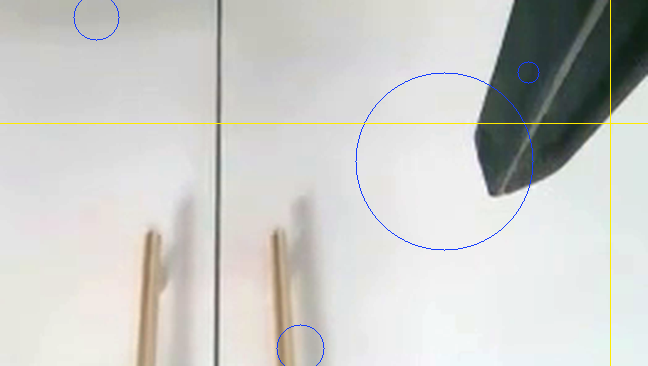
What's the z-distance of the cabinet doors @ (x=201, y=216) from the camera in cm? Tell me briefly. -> Approximately 55.2 cm.
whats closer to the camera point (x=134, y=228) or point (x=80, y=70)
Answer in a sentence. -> That's point (x=134, y=228).
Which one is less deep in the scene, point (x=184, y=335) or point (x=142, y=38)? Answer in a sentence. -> The nearer one is point (x=184, y=335).
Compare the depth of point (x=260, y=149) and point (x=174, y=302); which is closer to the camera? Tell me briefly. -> point (x=174, y=302)
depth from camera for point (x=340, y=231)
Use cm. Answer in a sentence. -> Its depth is about 55.0 cm.
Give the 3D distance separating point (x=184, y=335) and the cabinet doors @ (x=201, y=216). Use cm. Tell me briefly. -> 9.2 cm
